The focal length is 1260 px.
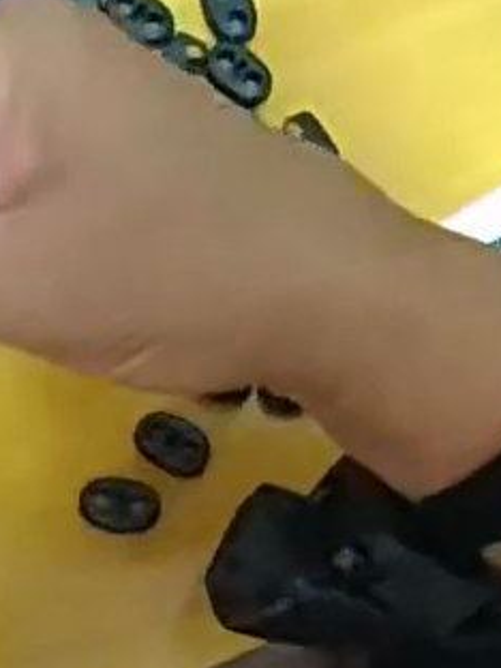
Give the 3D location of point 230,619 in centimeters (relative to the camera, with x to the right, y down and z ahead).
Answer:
(-0.4, 6.5, 28.3)

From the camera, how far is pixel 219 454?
0.354 metres

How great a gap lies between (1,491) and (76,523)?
0.076ft

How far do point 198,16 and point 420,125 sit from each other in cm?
7.7

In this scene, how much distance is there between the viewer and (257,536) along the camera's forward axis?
0.935 feet

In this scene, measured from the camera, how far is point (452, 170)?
41.0 centimetres

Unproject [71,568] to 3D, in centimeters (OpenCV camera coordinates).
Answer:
(-4.9, 6.5, 34.1)

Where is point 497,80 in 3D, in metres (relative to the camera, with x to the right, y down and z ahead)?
(0.075, -0.076, 0.411)

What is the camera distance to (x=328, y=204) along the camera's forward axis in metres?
0.243

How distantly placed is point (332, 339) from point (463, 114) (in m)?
0.182

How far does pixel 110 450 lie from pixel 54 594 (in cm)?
4.4

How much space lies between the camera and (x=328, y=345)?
0.250 meters

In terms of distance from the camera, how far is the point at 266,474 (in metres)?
0.352

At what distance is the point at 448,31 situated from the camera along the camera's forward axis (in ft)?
1.368

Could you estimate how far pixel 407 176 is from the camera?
41.2 cm

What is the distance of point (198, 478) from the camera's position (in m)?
0.350
